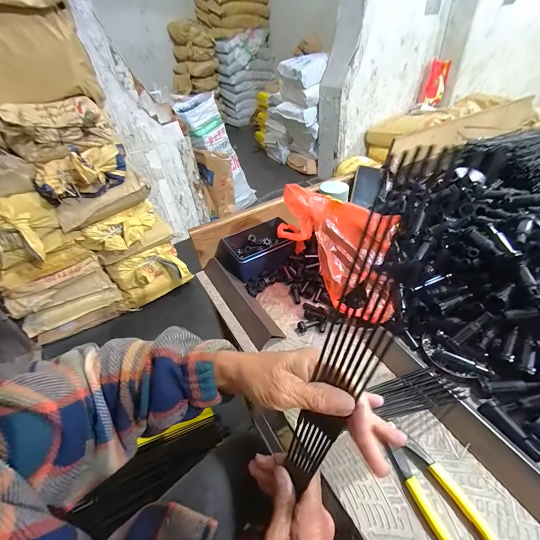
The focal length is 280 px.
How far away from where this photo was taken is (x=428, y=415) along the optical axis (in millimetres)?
347

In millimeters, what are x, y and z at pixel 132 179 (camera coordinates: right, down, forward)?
(-704, -466, 1417)

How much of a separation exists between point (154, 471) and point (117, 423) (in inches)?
35.95

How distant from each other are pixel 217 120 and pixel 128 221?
120.1cm

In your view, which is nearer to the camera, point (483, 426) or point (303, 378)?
point (303, 378)

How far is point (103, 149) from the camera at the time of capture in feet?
4.234

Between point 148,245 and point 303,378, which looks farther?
point 148,245

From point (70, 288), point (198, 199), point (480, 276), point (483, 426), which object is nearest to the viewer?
point (483, 426)

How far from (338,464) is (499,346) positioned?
269mm

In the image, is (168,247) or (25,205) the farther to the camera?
(168,247)

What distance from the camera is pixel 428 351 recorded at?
1.340ft

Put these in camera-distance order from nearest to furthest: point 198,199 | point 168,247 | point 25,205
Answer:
point 25,205
point 168,247
point 198,199

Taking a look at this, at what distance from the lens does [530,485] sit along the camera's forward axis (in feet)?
0.932

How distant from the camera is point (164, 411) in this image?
27.8cm

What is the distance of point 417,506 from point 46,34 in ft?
6.318

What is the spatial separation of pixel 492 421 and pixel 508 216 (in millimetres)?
303

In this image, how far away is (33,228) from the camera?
1.278m

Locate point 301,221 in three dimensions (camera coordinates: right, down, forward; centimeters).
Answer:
(5.7, -8.8, 50.4)

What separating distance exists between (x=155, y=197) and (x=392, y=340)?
210.0cm

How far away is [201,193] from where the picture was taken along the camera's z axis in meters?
2.248

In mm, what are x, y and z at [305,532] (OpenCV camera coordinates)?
(29, 216, 229)

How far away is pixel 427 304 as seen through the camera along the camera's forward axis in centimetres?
42.0

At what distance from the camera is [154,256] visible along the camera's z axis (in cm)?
166.0
